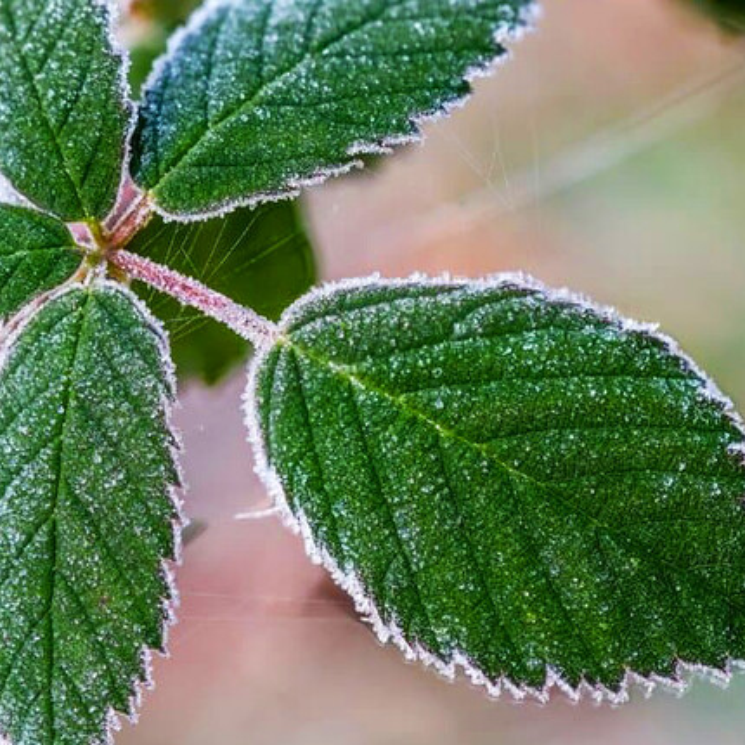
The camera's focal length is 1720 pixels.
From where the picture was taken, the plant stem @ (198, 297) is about fourteen centimetres away.
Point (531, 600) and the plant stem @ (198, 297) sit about four centimetres from each other.
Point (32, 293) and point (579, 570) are five centimetres apart.
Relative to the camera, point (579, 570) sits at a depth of thirteen centimetres.
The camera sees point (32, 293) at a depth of fourteen centimetres.
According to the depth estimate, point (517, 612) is thirteen centimetres from the camera.
